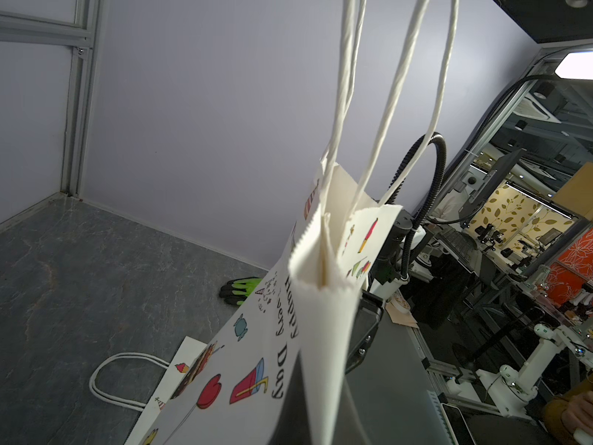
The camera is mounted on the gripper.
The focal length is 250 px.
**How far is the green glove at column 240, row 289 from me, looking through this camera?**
approx. 72.2 cm

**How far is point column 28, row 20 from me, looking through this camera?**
approx. 46.3 cm

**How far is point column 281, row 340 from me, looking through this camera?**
approx. 12.8 cm

